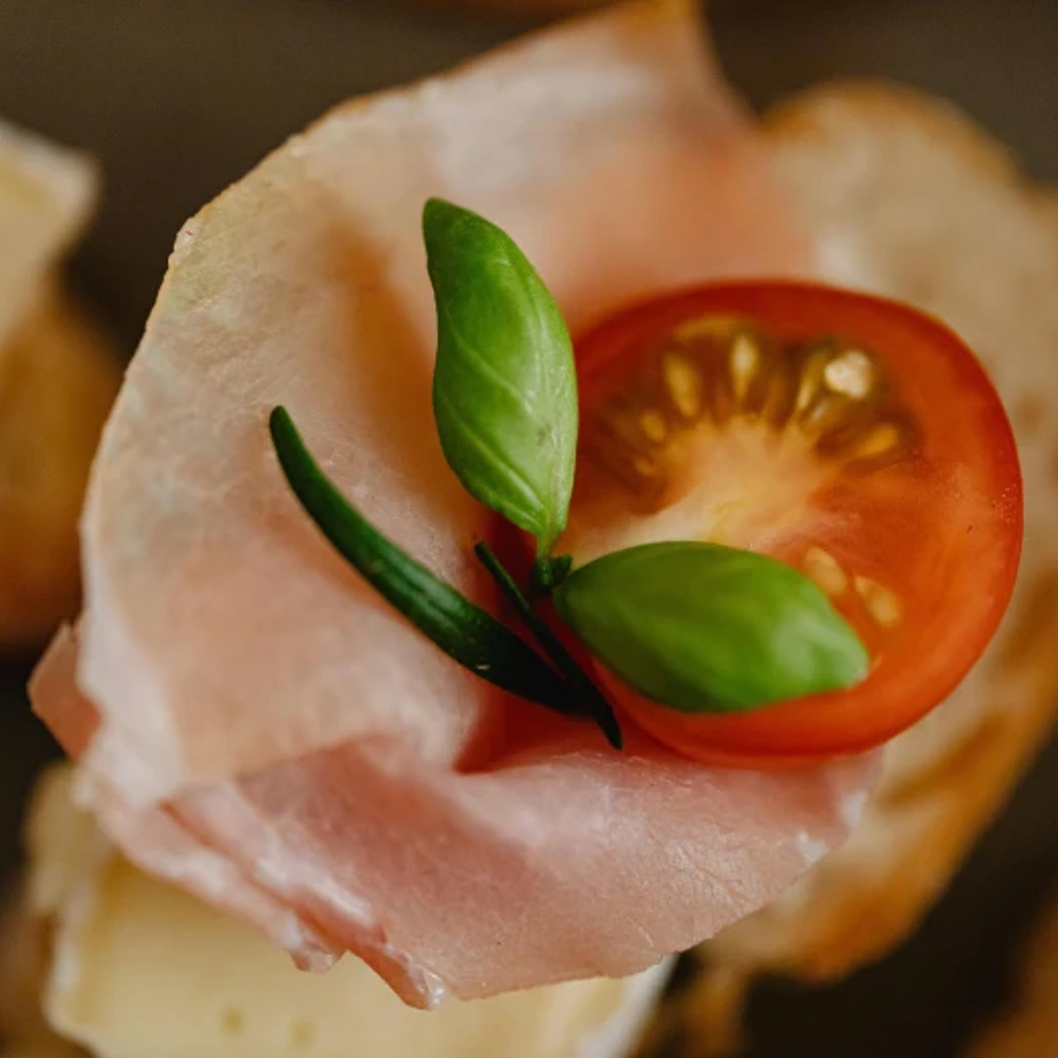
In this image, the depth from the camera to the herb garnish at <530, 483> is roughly 4.8 inches.
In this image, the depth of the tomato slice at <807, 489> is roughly 5.1 inches.
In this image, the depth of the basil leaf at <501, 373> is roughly 4.7 inches.
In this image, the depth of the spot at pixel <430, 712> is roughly 4.9 inches.
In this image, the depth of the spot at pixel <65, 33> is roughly 7.5 inches.
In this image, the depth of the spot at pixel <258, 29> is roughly 7.7 inches.
